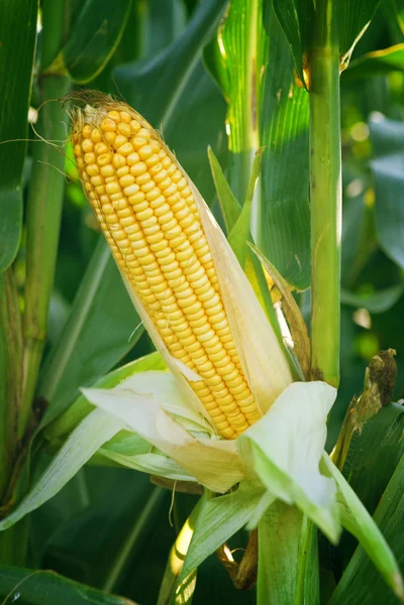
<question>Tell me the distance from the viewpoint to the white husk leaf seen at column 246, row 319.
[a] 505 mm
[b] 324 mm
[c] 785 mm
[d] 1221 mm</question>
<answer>a</answer>
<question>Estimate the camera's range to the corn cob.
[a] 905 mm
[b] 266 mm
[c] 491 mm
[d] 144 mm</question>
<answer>c</answer>
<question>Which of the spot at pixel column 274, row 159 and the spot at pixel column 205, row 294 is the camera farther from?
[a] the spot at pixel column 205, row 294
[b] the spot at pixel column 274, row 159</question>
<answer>b</answer>
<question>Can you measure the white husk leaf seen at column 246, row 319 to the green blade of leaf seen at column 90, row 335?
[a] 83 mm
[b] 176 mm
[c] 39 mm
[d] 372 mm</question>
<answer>b</answer>
